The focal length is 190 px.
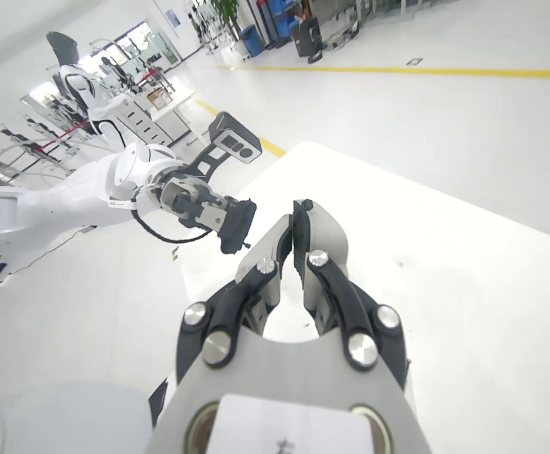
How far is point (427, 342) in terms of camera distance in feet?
0.93

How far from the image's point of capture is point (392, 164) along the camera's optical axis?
4.335ft

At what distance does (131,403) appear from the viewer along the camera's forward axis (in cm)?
32.8

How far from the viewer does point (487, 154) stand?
1.11 metres

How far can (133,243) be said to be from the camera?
206.5 cm

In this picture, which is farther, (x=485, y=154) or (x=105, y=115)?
(x=105, y=115)

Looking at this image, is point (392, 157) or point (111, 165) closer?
point (111, 165)

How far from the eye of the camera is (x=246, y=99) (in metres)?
3.14

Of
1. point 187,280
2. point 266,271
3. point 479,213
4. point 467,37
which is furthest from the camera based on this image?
point 467,37

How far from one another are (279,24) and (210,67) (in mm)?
2534

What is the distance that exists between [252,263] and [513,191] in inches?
56.13

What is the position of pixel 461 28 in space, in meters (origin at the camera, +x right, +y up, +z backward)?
(1.727, 1.864, -1.933)

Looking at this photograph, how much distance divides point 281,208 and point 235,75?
481.4 centimetres

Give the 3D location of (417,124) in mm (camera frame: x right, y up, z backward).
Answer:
(946, 657, -1436)

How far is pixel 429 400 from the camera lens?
24.9 centimetres

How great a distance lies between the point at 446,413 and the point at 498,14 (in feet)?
10.75

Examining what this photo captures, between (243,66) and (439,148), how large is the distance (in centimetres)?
466.9

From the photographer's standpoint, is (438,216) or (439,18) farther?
(439,18)

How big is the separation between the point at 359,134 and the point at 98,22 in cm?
680.5

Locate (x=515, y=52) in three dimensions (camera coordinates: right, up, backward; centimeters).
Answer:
(174.5, 124.5, -146.8)

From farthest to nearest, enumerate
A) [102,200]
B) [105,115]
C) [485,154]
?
[105,115] → [485,154] → [102,200]

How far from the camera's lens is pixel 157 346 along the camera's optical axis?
1.28 meters

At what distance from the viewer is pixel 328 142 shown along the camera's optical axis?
171.0 centimetres
